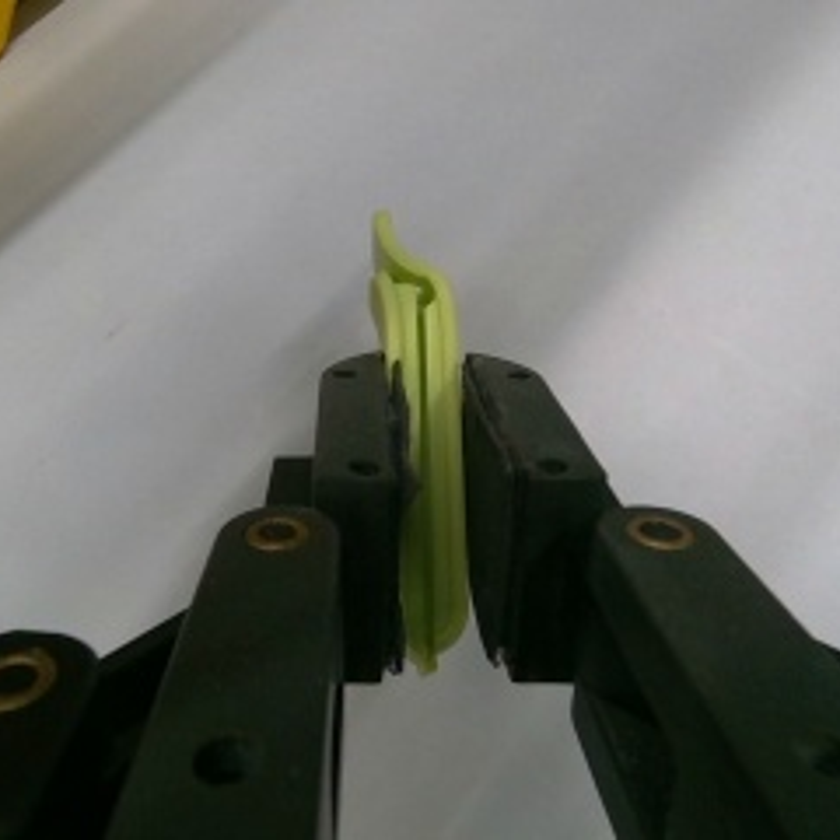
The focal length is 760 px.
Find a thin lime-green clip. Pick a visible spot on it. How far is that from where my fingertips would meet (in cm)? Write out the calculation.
Where the fingertips would meet: at (442, 433), depth ≈ 11.2 cm
Thin lime-green clip: at (428, 421), depth ≈ 9.3 cm
Ahead = object depth - fingertip depth = 9.3 - 11.2 = -1.9 cm
Right of the fingertips ≈ -0.3 cm
Down from the fingertips ≈ -0.2 cm
Distance = √(ahead² + right² + down²) = √((-1.9)² + (-0.3)² + (-0.2)²) = 1.9 cm
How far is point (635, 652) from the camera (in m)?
0.065
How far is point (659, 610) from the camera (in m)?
0.063
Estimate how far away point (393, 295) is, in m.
0.095
